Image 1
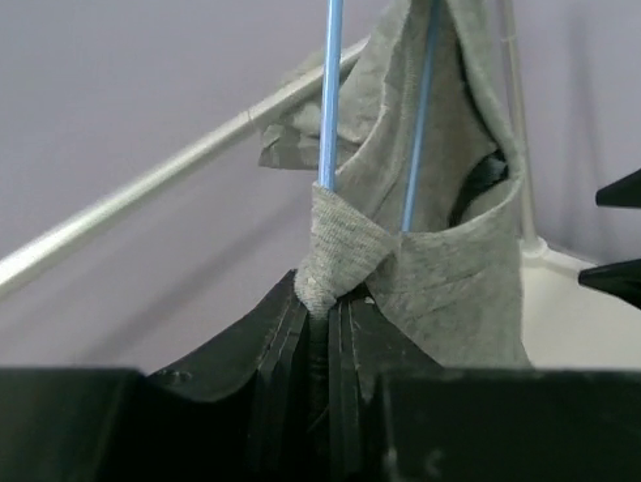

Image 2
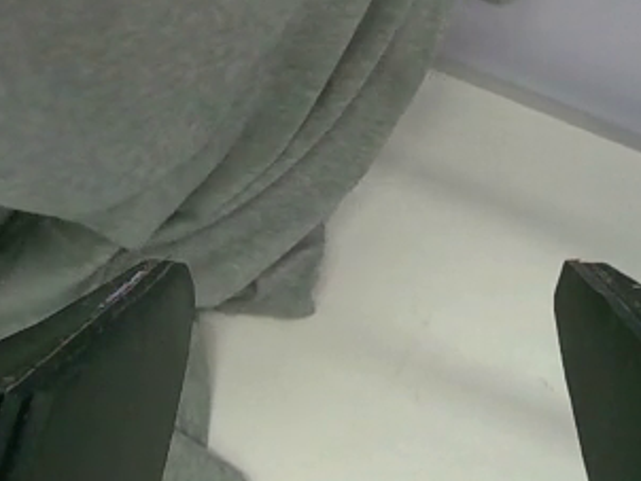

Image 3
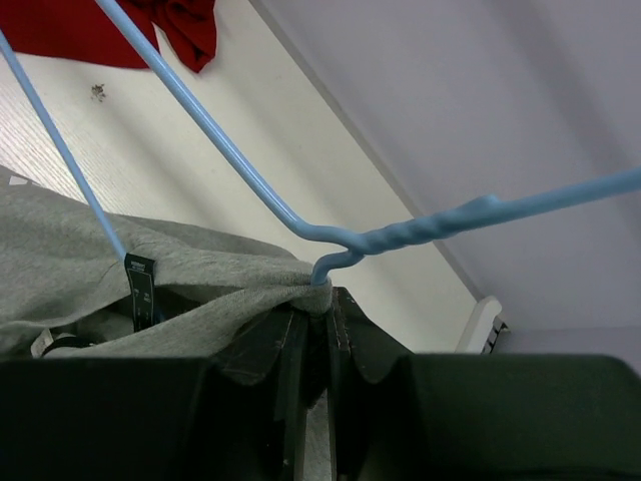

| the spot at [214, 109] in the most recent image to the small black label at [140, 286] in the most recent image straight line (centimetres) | 35.5 |
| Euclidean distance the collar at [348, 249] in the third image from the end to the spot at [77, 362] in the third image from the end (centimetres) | 62.4 |
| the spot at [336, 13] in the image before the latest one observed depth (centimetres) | 48.0 |
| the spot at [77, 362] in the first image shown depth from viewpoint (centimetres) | 64.4 |
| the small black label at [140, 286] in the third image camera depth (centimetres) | 17.2 |
